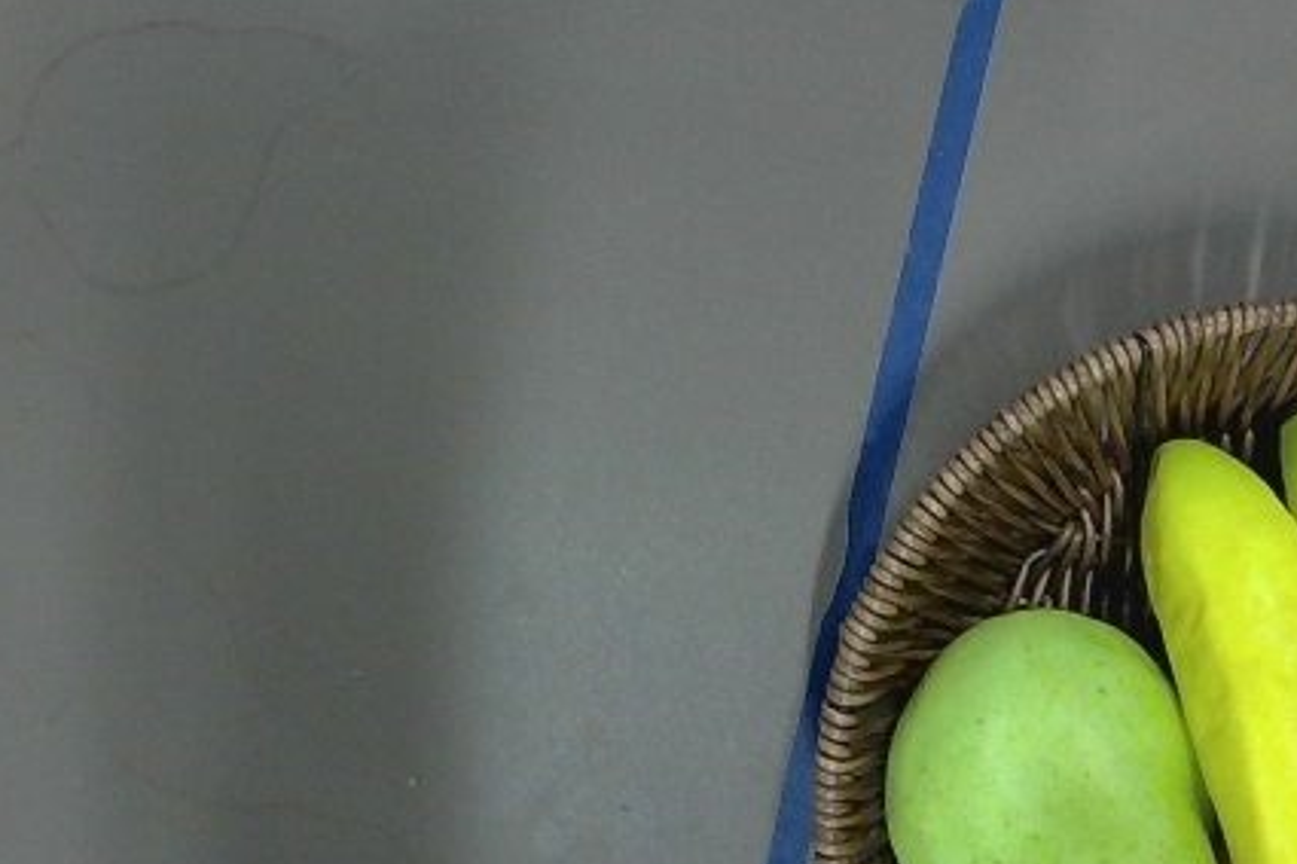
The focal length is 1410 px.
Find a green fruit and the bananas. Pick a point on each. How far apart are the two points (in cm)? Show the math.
Green fruit: at (1048, 795), depth ≈ 29.2 cm
Bananas: at (1292, 722), depth ≈ 28.1 cm
Offset in the image plane ≈ 4.9 cm
Depth offset = 29.2 − 28.1 = 1.1 cm
Straight-line distance = √(offset in the image plane² + depth offset²) = √(4.9² + 1.1²) = 5.0 cm
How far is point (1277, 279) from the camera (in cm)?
36.4
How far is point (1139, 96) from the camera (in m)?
0.361
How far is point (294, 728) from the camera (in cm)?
36.2
